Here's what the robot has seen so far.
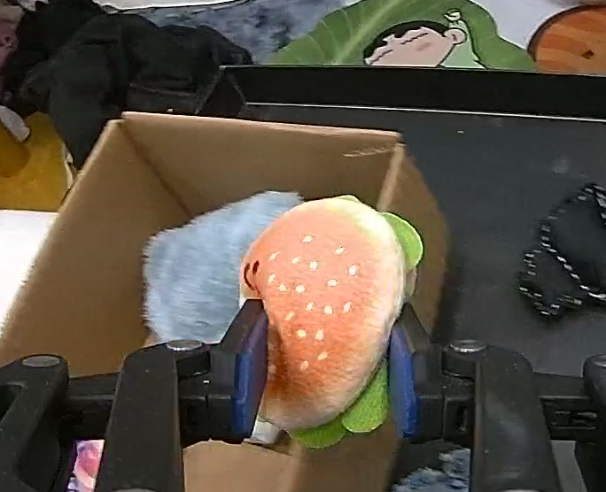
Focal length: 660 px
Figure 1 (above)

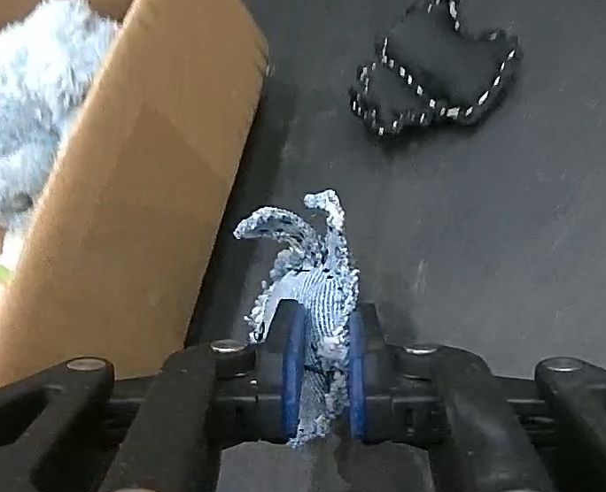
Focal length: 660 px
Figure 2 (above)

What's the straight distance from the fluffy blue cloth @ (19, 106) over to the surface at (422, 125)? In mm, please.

Approx. 148 millimetres.

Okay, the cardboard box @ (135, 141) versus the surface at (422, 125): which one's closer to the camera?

The cardboard box @ (135, 141).

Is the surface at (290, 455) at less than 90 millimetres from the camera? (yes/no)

No.

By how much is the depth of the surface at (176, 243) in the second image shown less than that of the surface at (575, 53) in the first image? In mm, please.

749 millimetres.

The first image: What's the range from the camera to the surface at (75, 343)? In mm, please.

Approx. 313 millimetres.

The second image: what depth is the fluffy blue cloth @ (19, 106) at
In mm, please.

Approx. 216 millimetres.

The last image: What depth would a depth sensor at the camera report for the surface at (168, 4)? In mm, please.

Approx. 192 millimetres.

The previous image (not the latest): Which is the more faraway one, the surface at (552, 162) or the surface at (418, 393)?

The surface at (552, 162).

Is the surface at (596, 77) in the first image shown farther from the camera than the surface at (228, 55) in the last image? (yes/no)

Yes.

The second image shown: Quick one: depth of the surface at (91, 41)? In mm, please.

Approx. 201 millimetres.

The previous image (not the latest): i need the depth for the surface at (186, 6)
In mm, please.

Approx. 1359 millimetres.

